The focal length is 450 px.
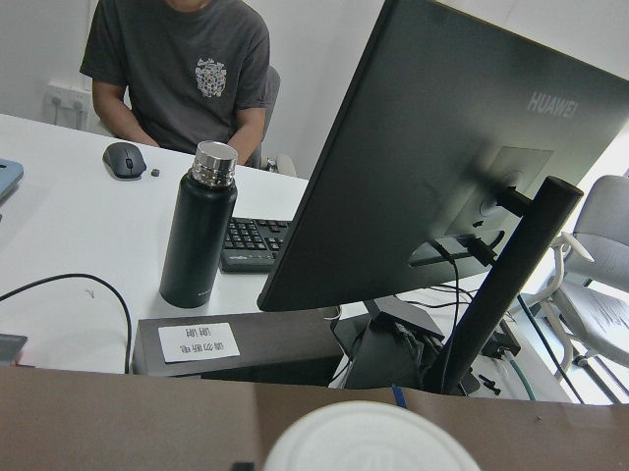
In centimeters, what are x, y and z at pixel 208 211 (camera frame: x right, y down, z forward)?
(-12.8, -2.7, 54.4)

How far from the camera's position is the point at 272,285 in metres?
0.445

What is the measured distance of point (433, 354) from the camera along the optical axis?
653 mm

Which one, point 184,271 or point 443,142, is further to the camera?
point 184,271

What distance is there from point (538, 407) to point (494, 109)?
13.57 inches

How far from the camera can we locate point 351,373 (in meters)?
0.568

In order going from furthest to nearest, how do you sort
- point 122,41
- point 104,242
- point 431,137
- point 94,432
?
point 122,41 > point 104,242 > point 431,137 > point 94,432

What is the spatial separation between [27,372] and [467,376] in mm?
562

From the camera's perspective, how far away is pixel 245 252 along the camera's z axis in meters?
0.740

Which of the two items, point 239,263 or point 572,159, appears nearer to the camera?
point 572,159

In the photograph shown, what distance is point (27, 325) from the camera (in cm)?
52.1

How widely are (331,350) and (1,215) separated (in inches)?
20.14

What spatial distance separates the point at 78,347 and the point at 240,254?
0.910 ft

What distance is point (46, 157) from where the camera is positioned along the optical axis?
82.2cm

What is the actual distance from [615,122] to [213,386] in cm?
61.1

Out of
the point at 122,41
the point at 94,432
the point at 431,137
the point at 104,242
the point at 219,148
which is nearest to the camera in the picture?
the point at 94,432

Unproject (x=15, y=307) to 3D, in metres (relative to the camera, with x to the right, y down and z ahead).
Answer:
(-0.356, 0.087, 0.537)

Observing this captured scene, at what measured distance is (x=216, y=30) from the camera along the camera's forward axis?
3.925ft

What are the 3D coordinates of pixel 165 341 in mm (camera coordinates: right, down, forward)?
(-158, 114, 480)

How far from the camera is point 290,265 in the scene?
0.434m

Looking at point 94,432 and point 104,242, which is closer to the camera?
point 94,432

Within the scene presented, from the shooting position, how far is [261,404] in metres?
0.410

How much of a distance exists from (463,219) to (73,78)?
6.649 ft
